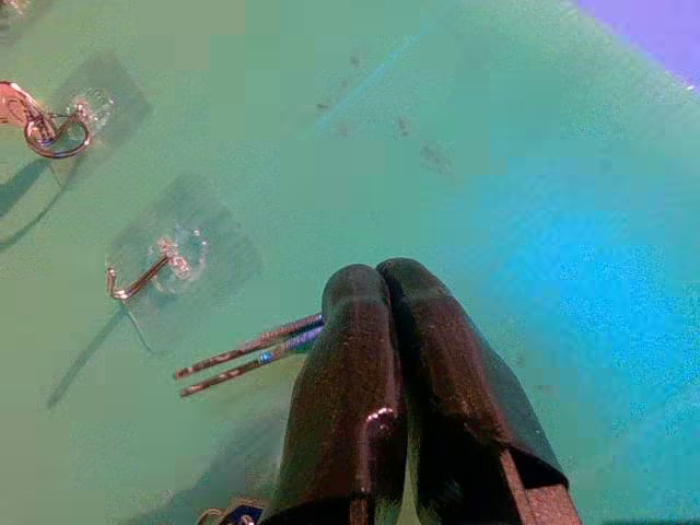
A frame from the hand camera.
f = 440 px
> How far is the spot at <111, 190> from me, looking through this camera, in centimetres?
18.3 cm.
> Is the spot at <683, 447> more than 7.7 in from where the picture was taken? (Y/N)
N.
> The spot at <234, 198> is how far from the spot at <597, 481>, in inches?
5.4 in.
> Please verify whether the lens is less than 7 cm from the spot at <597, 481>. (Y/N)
N.
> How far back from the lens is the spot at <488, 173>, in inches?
5.3 in.
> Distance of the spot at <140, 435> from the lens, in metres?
0.145 m.
